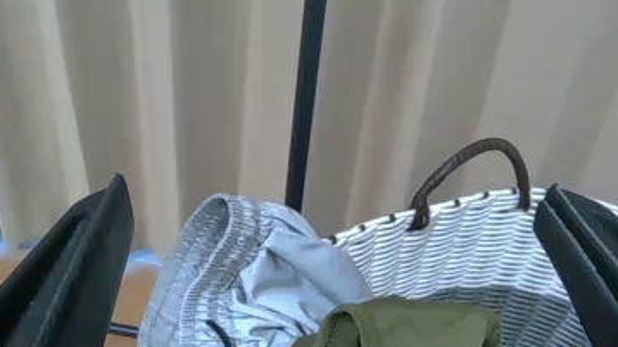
Q1. The spot at pixel (354, 292) and the spot at pixel (4, 225): which one is nearer to the camera?
A1. The spot at pixel (354, 292) is closer to the camera.

Q2. If you measured from the camera, how much farther would the spot at pixel (6, 247) be than the spot at pixel (508, 297)?
A2. The spot at pixel (6, 247) sits 41.0 cm further back.

Q3. The spot at pixel (508, 297) from the spot at pixel (214, 339), distance?
A3. Close to 36.1 cm.

Q4. Now find how far the spot at pixel (6, 247) is from the spot at pixel (232, 321).
A4. Estimated: 80.1 cm.

Q5. Estimate the distance between the camera and the spot at pixel (214, 339).
A5. The camera is 43.4 cm from the spot at pixel (214, 339).

Q6. Which one is closer to the lens, the spot at pixel (232, 321) or the spot at pixel (430, 268), in this image?
A6. The spot at pixel (232, 321) is closest.

